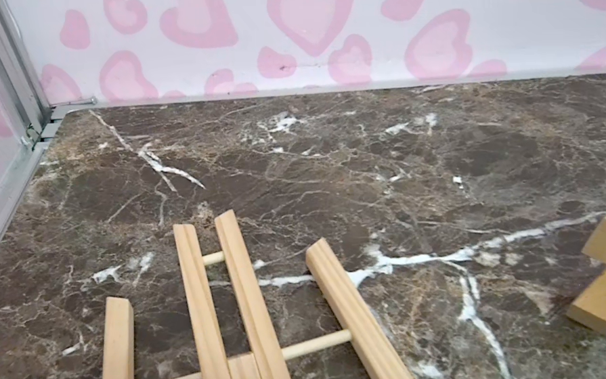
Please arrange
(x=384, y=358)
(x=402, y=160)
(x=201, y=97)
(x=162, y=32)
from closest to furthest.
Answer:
(x=384, y=358)
(x=402, y=160)
(x=162, y=32)
(x=201, y=97)

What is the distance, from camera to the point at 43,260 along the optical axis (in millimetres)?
295

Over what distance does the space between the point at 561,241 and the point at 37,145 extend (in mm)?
435

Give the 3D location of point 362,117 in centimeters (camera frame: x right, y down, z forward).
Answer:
(4.5, -5.3, 40.5)

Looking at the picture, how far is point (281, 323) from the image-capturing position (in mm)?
263

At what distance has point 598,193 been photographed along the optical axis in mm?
338

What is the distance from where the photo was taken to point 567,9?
1.460 feet

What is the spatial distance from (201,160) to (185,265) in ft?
0.38

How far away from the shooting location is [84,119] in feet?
1.37

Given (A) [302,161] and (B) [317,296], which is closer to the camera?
(B) [317,296]

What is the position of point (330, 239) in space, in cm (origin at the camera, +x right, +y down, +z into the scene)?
(1.5, 3.2, 31.0)

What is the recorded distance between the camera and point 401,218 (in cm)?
32.2

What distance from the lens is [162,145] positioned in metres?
0.38

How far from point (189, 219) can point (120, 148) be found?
112 mm

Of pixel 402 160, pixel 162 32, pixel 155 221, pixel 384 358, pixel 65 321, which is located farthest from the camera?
pixel 162 32

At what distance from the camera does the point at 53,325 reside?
0.26m

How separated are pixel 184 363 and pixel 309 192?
5.93 inches

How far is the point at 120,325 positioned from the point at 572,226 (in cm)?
28.3

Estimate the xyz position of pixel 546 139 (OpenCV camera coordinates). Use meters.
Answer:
(0.173, -0.030, 0.379)

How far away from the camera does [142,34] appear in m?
0.43

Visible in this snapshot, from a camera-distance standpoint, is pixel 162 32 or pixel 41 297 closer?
pixel 41 297

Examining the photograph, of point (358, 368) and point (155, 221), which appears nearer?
point (358, 368)

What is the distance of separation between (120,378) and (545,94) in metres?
0.38
